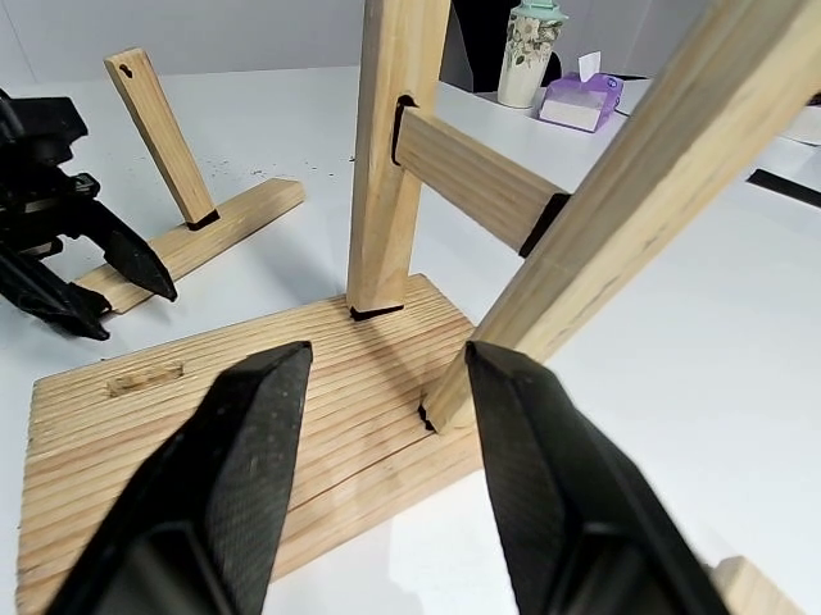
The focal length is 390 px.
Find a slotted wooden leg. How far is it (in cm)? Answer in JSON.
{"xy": [736, 82], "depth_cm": 7.5}
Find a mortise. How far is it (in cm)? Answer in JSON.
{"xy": [137, 381], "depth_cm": 19.6}
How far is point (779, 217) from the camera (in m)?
0.420
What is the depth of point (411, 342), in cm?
22.0
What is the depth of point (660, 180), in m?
0.089
